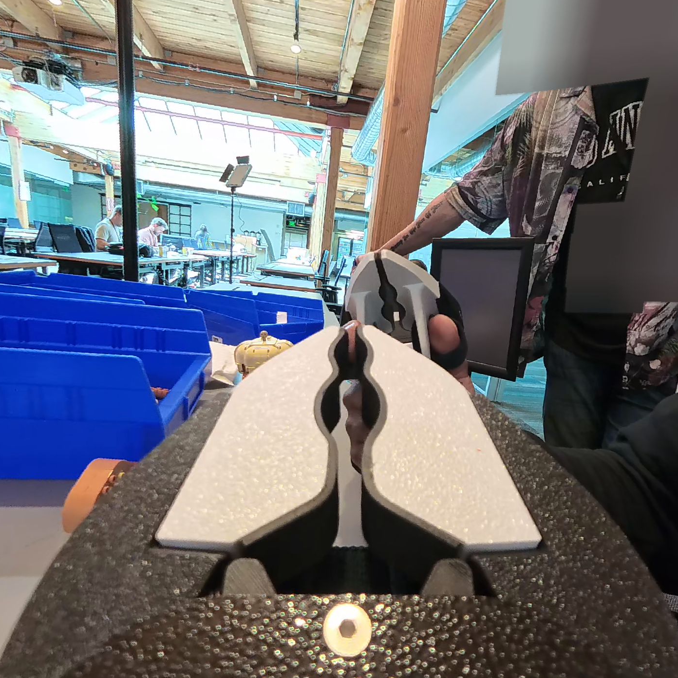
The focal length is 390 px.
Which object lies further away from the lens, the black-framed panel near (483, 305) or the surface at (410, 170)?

The surface at (410, 170)

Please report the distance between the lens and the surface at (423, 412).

3.5 inches

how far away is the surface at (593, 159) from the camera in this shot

29.3 inches

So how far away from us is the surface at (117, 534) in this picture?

2.5 inches

